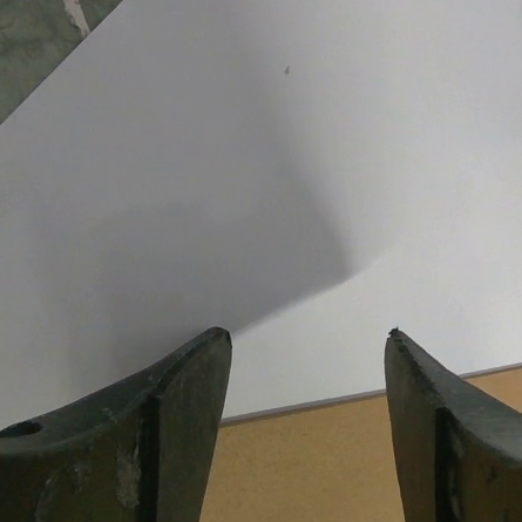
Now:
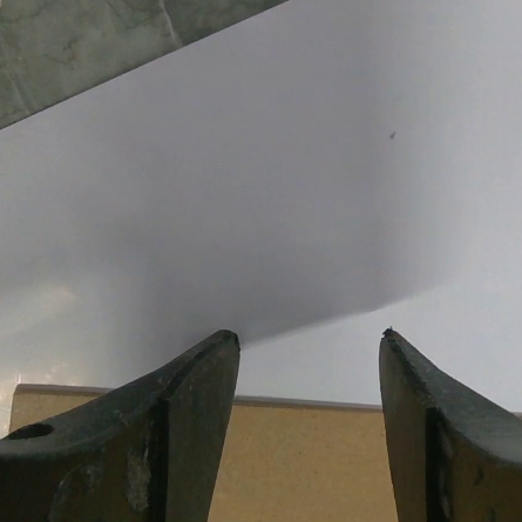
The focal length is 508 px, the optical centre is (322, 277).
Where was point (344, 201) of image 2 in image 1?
[126, 223]
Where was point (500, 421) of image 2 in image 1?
on the gripper
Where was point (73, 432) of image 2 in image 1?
on the gripper
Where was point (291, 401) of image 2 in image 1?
hidden
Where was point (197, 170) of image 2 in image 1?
out of view
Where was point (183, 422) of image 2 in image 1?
on the gripper
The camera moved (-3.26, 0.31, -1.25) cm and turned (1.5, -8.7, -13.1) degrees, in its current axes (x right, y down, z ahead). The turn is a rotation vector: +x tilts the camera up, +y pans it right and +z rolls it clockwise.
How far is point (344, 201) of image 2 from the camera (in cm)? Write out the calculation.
Match in image 1: (126, 223)
Lens distortion: small
Corrected for the turn = (126, 223) rotated by (-1.5, 8.7, 13.1) degrees = (225, 206)
Shift in x = 225 − 344 = -119 px
Pixels from centre = 225 − 322 = -97 px
Depth = (focal length × move right − pixels from centre × move ahead) ÷ shift = (508 × (-3.26) − (-97) × (-1.25)) ÷ (-119) = (-1656.08 − 121.25) ÷ (-119) = -1777.33 ÷ (-119) = 14.9 cm
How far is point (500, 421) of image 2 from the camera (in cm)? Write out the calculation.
Match in image 1: it moves with the camera, so can't triangulate
Estimated depth ≈ 8.1 cm
